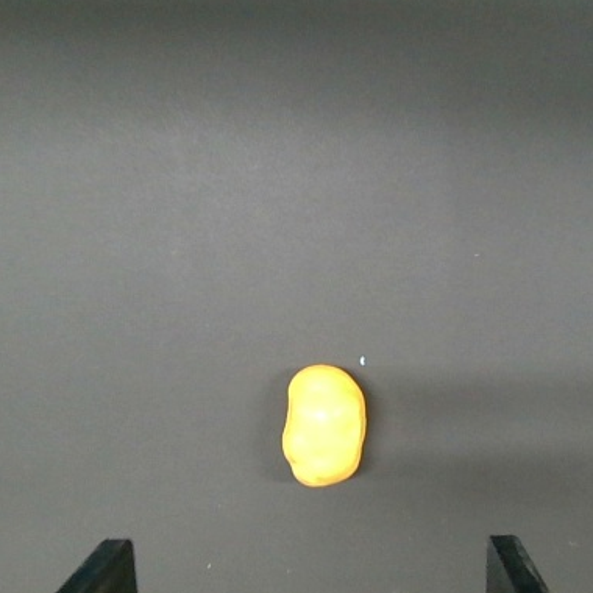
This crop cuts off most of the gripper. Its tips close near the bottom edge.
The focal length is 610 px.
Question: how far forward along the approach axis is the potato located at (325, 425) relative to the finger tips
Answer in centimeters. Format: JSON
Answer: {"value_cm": 28.5}

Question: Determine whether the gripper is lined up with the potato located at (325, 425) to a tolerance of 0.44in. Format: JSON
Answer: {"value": false}

